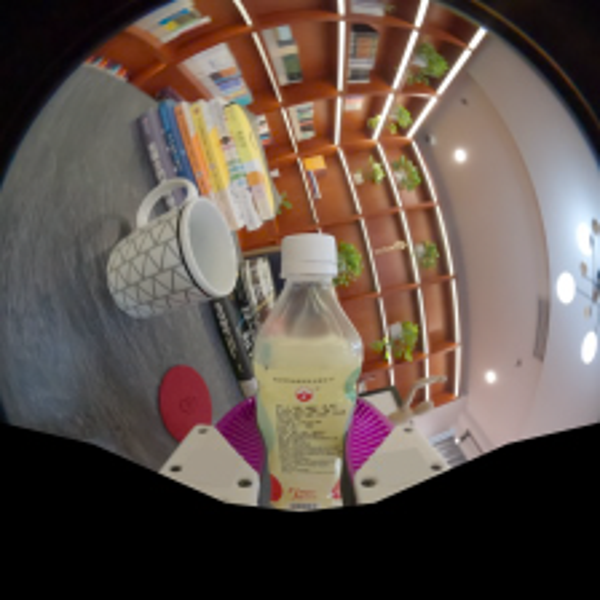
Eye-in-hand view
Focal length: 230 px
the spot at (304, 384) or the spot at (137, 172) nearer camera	The spot at (304, 384).
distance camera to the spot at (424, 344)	2.30 meters.
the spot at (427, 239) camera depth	2.23 meters.
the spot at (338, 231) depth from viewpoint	2.30 meters.
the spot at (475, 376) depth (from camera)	2.11 meters.
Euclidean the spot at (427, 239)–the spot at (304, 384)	2.63 meters.
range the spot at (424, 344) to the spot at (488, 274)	1.05 meters.
